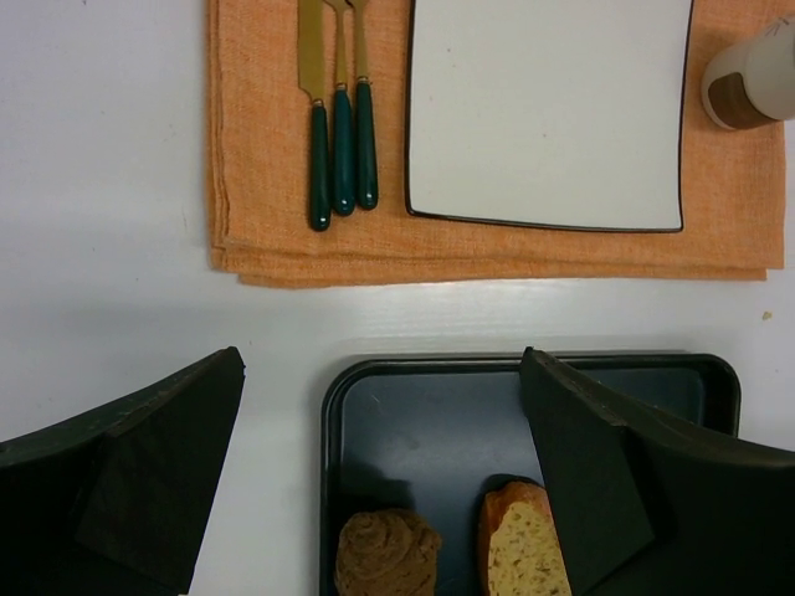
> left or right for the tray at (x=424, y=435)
right
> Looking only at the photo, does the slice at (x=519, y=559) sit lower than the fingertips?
yep
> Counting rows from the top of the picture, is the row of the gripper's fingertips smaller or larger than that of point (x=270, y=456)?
smaller
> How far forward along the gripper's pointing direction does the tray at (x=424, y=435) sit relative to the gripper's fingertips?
76 millimetres
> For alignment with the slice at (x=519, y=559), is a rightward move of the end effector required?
yep
